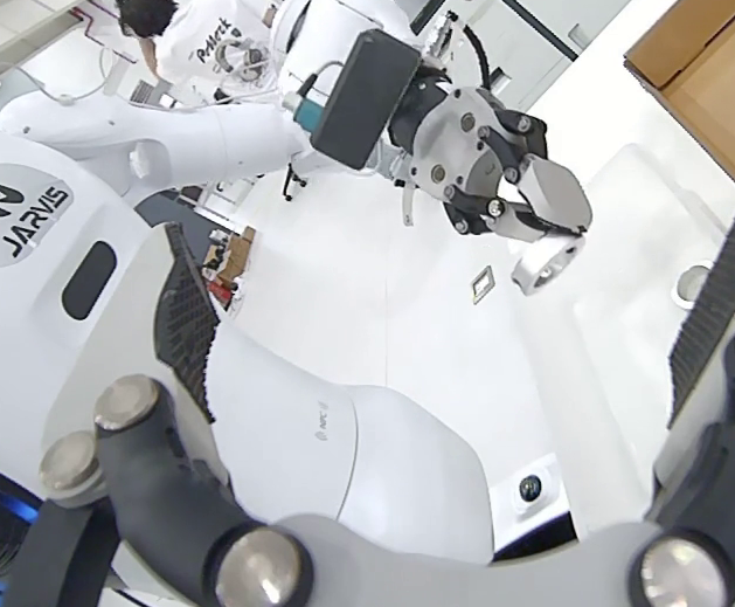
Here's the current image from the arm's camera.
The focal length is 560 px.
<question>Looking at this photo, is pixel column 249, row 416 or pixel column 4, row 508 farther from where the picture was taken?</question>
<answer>pixel column 249, row 416</answer>
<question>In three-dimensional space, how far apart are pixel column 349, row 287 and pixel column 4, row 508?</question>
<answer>112.7 in</answer>
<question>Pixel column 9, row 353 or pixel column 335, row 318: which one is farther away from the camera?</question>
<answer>pixel column 335, row 318</answer>
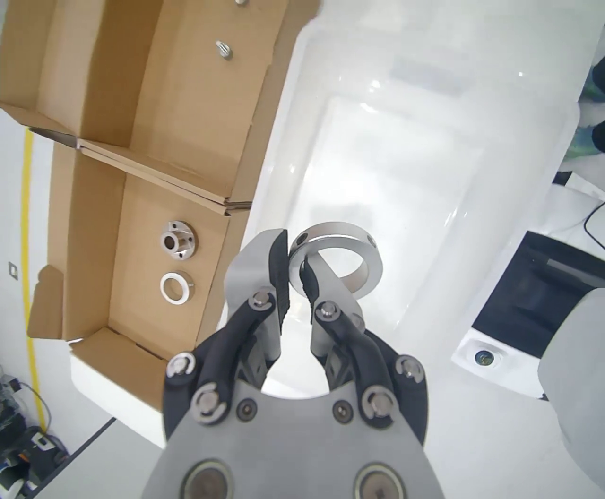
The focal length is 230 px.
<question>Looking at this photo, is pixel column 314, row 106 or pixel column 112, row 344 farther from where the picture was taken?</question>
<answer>pixel column 112, row 344</answer>
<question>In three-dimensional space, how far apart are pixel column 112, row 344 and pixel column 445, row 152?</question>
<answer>22.0 in</answer>
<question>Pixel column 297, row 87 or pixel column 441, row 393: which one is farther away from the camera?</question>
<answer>pixel column 441, row 393</answer>
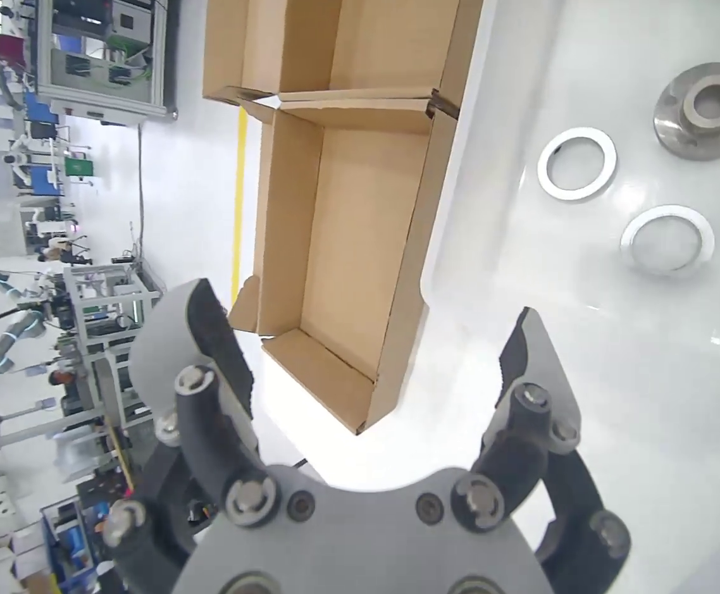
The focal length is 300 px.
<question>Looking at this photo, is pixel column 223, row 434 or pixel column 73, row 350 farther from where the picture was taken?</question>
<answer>pixel column 73, row 350</answer>
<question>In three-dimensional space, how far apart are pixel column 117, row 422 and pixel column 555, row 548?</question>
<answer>176.6 in</answer>
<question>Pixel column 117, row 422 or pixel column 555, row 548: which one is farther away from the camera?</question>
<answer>pixel column 117, row 422</answer>
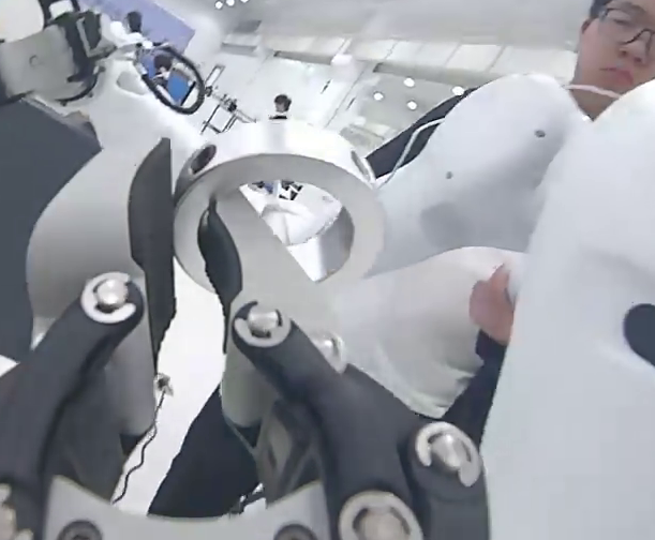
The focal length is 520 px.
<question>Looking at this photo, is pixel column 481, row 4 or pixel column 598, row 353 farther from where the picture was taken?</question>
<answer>pixel column 481, row 4</answer>
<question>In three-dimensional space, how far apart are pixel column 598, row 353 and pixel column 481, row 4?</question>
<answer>312.4 in</answer>
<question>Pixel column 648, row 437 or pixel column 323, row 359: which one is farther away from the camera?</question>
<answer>pixel column 648, row 437</answer>
